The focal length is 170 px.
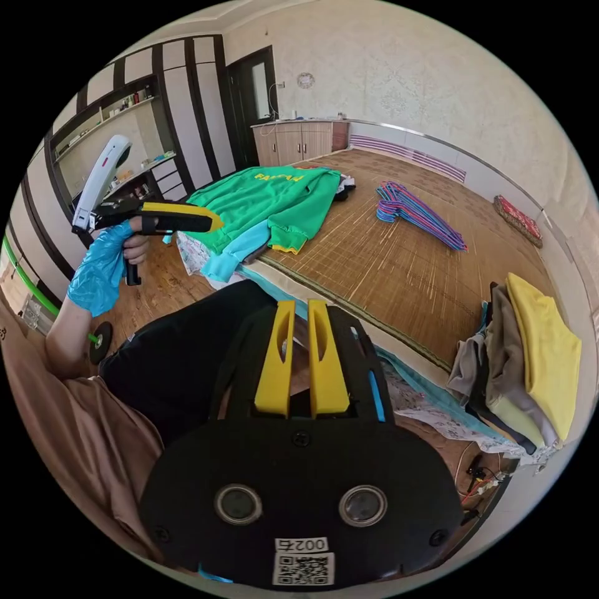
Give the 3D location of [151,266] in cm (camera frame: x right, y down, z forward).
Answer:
(-181.7, -43.7, 163.0)

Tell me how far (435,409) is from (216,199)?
3.777 ft

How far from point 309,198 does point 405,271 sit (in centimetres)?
45.9

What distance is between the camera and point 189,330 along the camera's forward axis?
0.293 meters

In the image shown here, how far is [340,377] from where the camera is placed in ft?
0.228

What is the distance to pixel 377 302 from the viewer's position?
414 mm

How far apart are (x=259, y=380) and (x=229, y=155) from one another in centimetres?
439.4

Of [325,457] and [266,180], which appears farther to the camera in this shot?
[266,180]

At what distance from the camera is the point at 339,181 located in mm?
741

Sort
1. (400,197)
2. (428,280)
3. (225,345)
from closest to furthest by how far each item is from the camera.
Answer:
(225,345) < (428,280) < (400,197)

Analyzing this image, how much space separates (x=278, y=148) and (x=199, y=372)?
2933 millimetres

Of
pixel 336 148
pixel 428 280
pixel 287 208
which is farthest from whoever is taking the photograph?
pixel 336 148

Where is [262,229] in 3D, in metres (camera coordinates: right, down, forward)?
(-0.129, -0.238, 0.535)

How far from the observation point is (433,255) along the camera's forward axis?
52.9 cm

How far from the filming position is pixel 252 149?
106.39 inches

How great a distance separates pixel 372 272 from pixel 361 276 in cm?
3.9

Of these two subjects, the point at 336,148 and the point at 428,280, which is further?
the point at 336,148

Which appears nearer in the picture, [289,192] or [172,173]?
[289,192]

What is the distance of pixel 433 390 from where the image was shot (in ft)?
1.036

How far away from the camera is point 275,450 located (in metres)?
0.041

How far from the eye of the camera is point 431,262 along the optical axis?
50.7 cm

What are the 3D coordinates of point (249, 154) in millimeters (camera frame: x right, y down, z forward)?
(-1103, -3146, 2826)

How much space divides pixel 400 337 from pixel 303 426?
0.388 m
